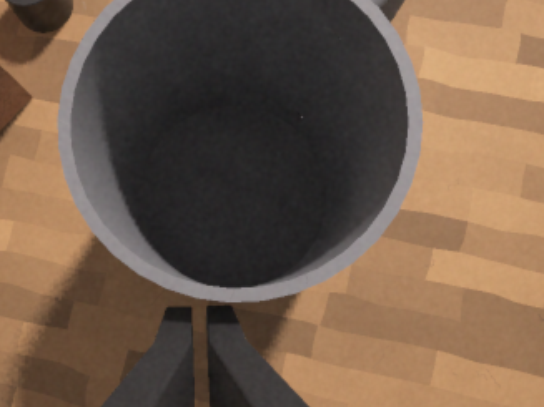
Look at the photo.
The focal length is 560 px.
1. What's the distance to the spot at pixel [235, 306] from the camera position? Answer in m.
about 0.22 meters
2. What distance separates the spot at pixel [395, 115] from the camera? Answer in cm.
about 14 centimeters
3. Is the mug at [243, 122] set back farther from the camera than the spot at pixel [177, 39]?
yes
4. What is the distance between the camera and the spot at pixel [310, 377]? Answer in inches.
about 9 inches
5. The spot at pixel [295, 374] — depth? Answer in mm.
about 220 millimeters
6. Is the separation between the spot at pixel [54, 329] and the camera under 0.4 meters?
yes
